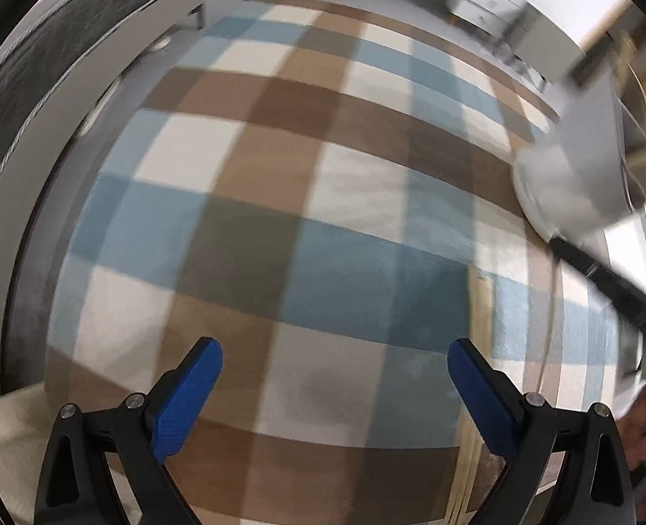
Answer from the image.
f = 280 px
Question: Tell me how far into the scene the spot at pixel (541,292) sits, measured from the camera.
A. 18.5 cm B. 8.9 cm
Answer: A

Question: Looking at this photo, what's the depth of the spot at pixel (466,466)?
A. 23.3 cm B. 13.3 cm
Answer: B

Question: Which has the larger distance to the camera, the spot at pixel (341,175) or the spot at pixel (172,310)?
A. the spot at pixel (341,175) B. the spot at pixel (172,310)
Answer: A

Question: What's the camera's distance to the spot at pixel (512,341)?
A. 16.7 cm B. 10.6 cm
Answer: A

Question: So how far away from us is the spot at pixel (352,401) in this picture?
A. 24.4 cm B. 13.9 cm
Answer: B

